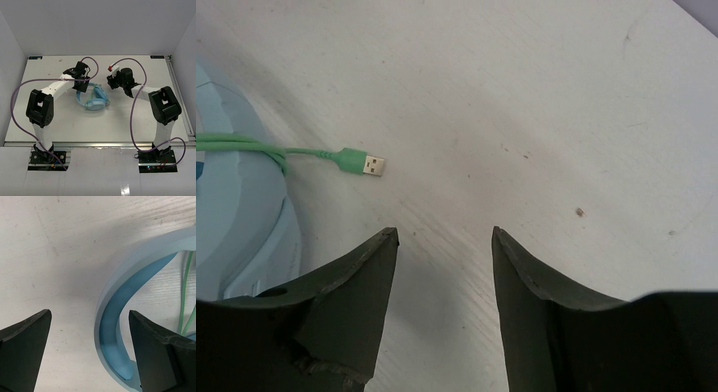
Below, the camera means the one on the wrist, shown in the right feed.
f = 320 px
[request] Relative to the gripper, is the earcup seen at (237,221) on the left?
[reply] Yes
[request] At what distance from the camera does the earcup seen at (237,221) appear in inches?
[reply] 5
